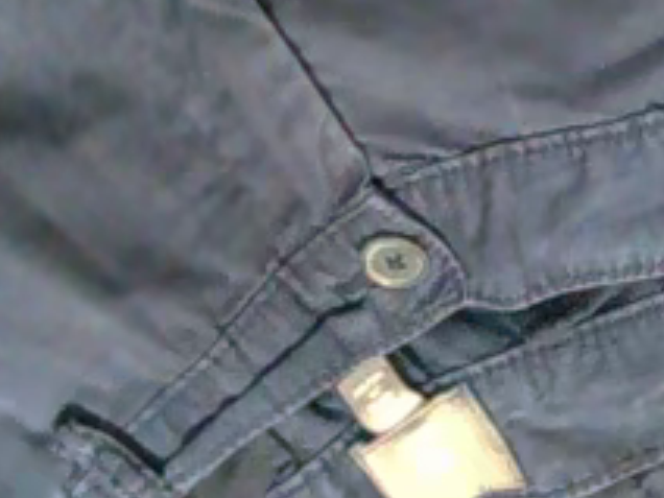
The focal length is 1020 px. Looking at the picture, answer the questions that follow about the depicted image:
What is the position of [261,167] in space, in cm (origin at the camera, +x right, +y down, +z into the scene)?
(-1.8, -2.1, 26.1)

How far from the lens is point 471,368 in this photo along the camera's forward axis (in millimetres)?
267

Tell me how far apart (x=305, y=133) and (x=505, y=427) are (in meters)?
0.09

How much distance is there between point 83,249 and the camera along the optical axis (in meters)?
0.27

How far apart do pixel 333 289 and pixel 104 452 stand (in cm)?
7.7

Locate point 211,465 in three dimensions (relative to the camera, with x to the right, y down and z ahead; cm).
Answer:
(-3.2, 5.7, 28.1)

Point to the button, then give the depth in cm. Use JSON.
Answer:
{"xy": [389, 258], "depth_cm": 26.2}

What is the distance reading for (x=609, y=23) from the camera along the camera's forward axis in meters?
0.24

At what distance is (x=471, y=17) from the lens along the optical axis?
9.38 inches

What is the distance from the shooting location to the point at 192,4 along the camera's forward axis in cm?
25.0

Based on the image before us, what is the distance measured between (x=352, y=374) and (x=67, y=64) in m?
0.11

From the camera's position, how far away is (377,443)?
28.5 cm

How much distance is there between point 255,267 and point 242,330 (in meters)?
0.02

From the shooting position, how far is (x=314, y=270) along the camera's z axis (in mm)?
267

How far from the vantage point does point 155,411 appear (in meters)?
0.28
